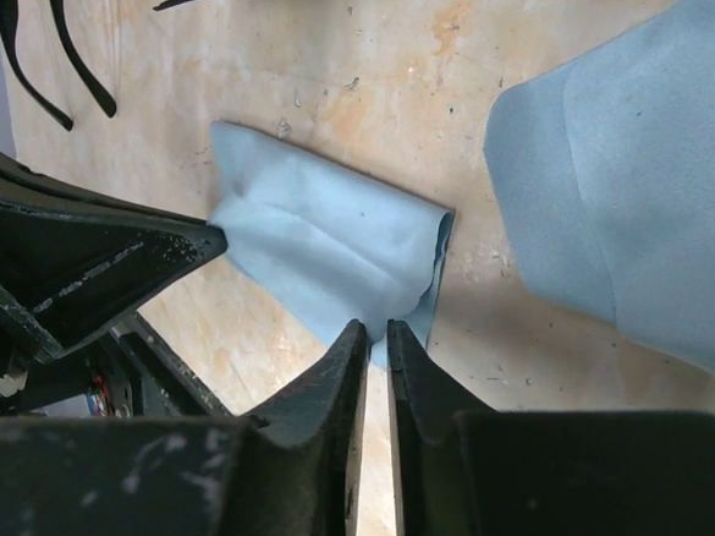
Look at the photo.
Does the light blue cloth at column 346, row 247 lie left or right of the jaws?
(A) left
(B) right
A
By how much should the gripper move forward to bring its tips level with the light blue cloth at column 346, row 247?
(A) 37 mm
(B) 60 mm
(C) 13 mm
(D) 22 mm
A
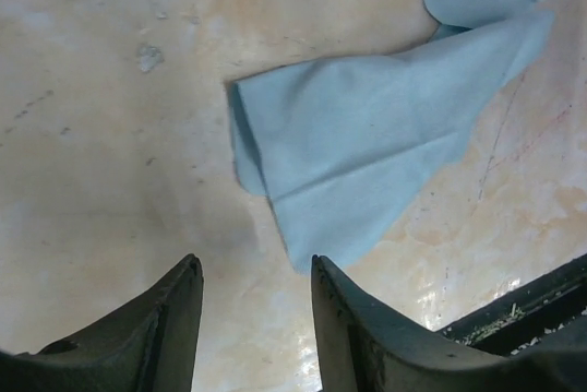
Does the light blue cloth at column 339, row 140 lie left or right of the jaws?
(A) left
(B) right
B
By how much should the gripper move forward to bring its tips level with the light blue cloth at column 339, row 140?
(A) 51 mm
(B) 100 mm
A
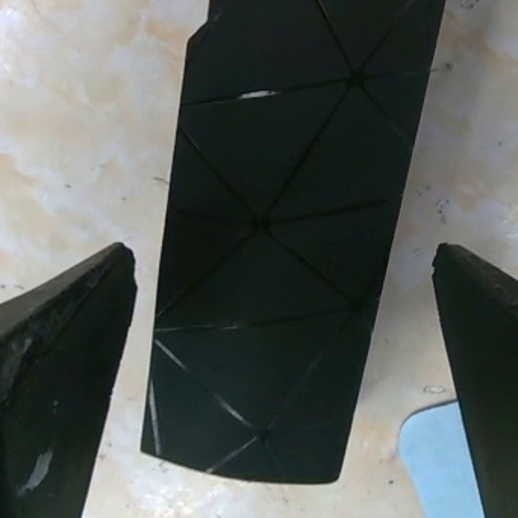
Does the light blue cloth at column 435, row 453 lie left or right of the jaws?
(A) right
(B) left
A
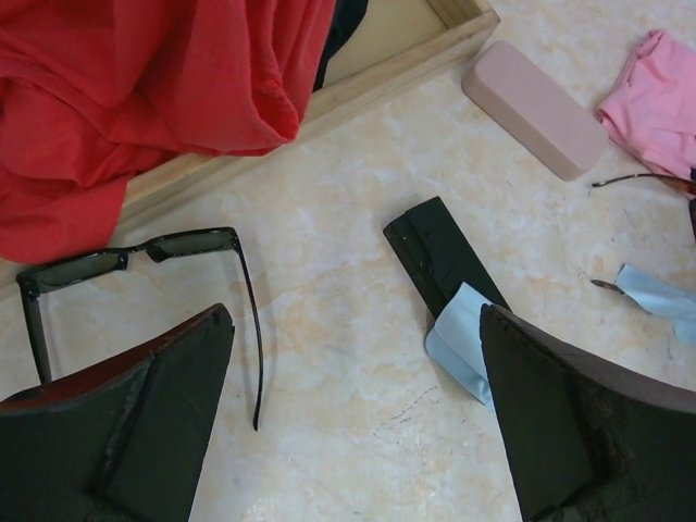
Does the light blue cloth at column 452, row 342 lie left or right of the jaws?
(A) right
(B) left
A
